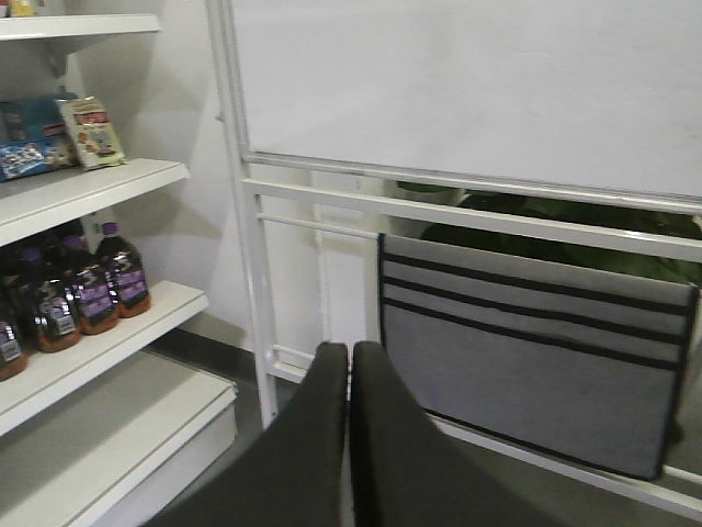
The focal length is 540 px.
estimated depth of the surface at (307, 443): 77 millimetres.
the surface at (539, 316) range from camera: 746 millimetres.
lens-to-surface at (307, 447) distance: 76 millimetres.
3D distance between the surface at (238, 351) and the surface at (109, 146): 667 millimetres.
